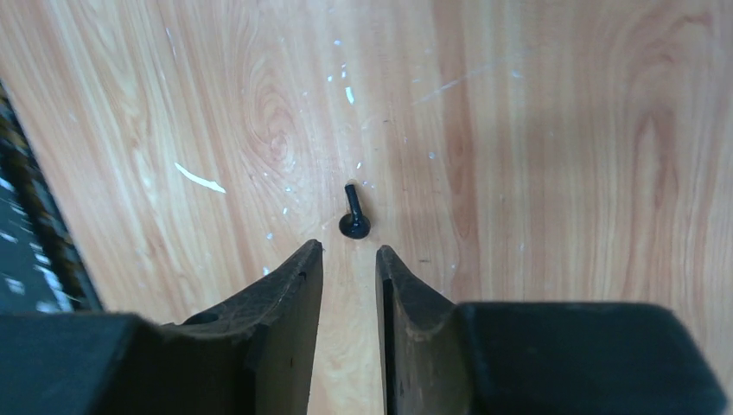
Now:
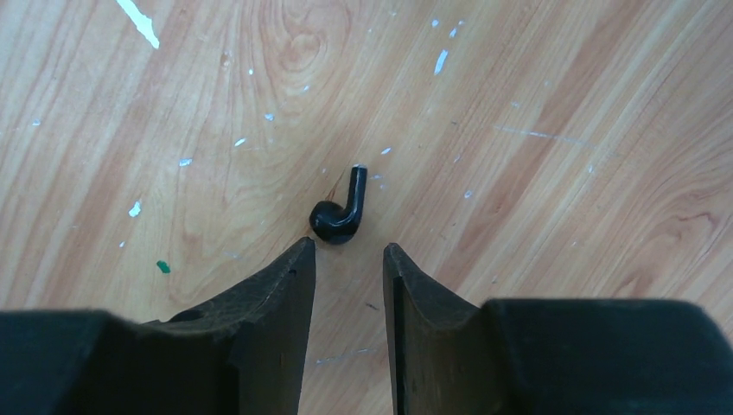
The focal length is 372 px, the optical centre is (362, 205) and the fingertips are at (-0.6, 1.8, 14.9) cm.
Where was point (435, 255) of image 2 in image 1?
[441, 207]
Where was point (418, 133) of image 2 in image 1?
[369, 142]
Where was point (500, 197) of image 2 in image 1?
[457, 141]
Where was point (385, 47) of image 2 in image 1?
[314, 112]
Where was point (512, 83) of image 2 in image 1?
[403, 70]
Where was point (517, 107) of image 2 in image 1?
[419, 81]
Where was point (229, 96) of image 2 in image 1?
[265, 192]
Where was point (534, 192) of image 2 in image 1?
[481, 120]
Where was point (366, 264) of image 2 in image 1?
[399, 237]
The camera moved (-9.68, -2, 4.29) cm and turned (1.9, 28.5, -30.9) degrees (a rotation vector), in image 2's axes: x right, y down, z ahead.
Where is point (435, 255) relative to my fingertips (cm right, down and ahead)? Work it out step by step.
Match in image 1: (441, 207)
Lens distortion: small
Corrected for the turn = (441, 207) rotated by (-1.9, -28.5, 30.9) degrees = (245, 210)
Parallax in x = 245 − 435 = -190 px
Pixels from centre = 245 − 362 = -117 px
Depth = (focal length × move right − pixels from centre × move ahead) ÷ parallax = (372 × (-9.68) − (-117) × 4.29) ÷ (-190) = (-3600.96 − (-501.93)) ÷ (-190) = -3099.03 ÷ (-190) = 16.3 cm
Right of the camera = (x − centre x) × depth ÷ focal length = (435 − 362) × 16.3 ÷ 372 = 3.2 cm
Down from the camera = (y − centre y) × depth ÷ focal length = (255 − 205) × 16.3 ÷ 372 = 2.2 cm
From the fingertips = (right, down, depth) − fingertips = (3.2, 2.2, 16.3) − (-0.6, 1.8, 14.9) = (3.8, 0.4, 1.4) cm
Between the fingers? maybe
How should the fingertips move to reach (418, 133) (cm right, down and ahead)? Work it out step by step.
Match in image 1: (369, 142)
Lens distortion: small
Corrected for the turn = (369, 142) rotated by (-1.9, -28.5, 30.9) degrees = (213, 110)
Parallax in x = 213 − 418 = -205 px
Pixels from centre = 213 − 362 = -149 px
Depth = (focal length × move right − pixels from centre × move ahead) ÷ parallax = (372 × (-9.68) − (-149) × 4.29) ÷ (-205) = (-3600.96 − (-639.21)) ÷ (-205) = -2961.75 ÷ (-205) = 14.4 cm
Right of the camera = (x − centre x) × depth ÷ focal length = (418 − 362) × 14.4 ÷ 372 = 2.2 cm
Down from the camera = (y − centre y) × depth ÷ focal length = (133 − 205) × 14.4 ÷ 372 = -2.8 cm
From the fingertips = (right, down, depth) − fingertips = (2.2, -2.8, 14.4) − (-0.6, 1.8, 14.9) = (2.8, -4.6, -0.5) cm
Between the fingers? no
